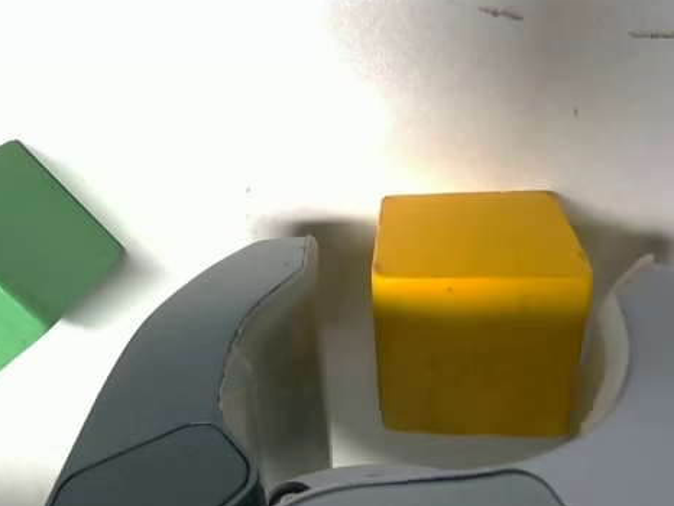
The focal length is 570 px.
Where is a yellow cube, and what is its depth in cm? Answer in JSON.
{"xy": [482, 311], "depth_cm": 10.4}
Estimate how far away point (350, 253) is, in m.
0.15
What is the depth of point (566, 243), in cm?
11.0
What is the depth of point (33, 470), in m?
0.23
